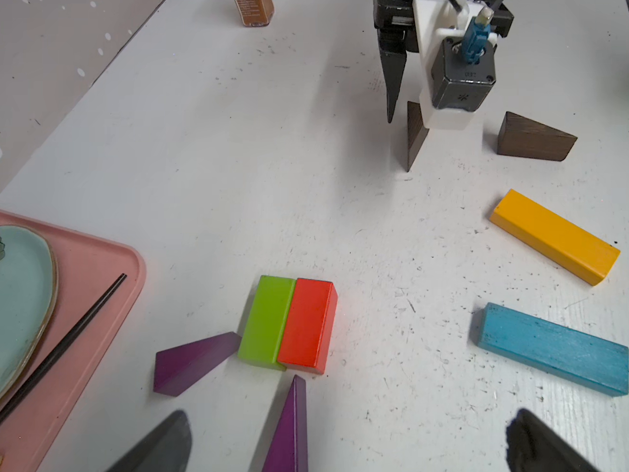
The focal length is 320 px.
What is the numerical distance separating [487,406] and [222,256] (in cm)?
24.7

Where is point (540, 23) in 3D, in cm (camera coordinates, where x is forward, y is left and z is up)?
(38.1, -28.5, 25.1)

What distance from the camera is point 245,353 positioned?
236mm

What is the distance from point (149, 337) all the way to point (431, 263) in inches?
9.78

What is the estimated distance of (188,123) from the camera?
423mm

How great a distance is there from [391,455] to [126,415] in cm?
20.2

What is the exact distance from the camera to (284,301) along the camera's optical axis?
0.25 metres

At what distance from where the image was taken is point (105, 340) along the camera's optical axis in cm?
28.9

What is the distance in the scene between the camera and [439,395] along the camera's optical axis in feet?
0.72

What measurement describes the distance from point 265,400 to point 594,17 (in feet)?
1.78

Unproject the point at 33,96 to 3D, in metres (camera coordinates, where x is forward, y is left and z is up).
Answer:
(0.479, 0.375, 0.175)

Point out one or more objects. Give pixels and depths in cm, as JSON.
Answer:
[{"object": "pink tray", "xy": [90, 276], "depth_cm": 33.4}, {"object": "red brick", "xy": [306, 326], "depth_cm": 23.5}, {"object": "blue bar", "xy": [551, 349], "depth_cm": 20.2}, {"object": "white table", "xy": [237, 158], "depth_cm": 37.5}, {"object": "green brick", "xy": [266, 322], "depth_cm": 24.3}, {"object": "yellow bar", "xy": [555, 237], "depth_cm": 23.8}]

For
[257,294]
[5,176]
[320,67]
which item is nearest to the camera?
[257,294]

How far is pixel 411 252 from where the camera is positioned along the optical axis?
27.5 cm

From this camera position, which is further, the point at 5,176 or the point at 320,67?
the point at 5,176

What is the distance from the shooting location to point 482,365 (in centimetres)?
22.1

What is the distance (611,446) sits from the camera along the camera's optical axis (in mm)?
183

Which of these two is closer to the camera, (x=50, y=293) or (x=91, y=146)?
(x=50, y=293)
